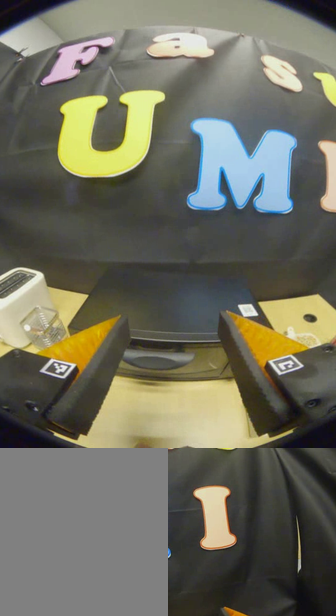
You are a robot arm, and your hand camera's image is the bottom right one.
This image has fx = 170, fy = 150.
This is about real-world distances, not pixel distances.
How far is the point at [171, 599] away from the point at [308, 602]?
About 627 mm, straight-line.
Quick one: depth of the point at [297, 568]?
Depth: 774 mm.
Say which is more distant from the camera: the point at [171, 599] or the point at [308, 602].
That's the point at [308, 602].
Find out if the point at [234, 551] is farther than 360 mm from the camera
Yes
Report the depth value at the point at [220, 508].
Maybe 705 mm.
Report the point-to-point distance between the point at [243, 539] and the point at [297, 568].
That's roughly 308 mm.
